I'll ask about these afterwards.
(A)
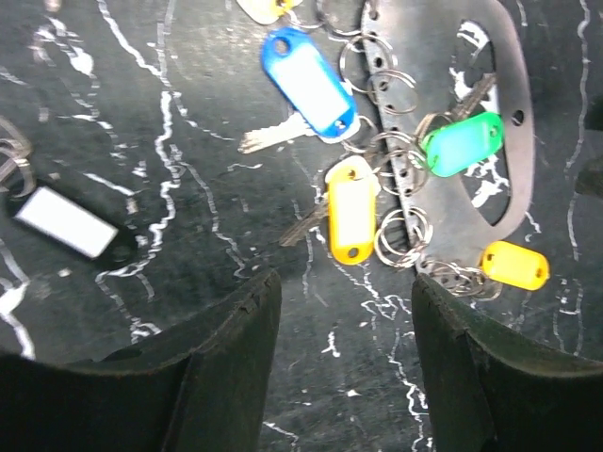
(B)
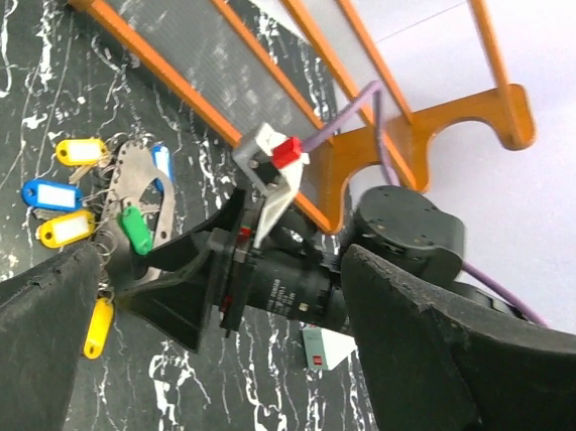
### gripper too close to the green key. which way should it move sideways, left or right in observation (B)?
right

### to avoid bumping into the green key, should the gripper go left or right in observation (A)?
left

